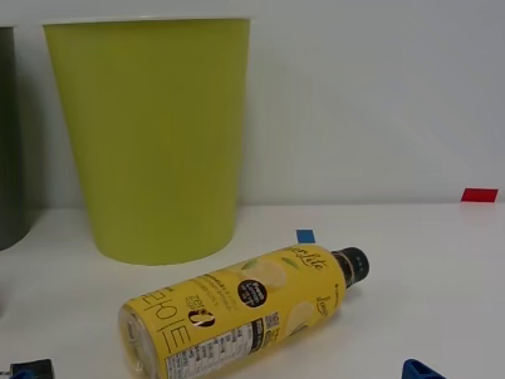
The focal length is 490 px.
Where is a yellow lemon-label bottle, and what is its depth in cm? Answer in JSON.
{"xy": [167, 340], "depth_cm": 29.3}
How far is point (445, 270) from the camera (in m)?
0.47
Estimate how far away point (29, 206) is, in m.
0.66
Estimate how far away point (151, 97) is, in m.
0.42
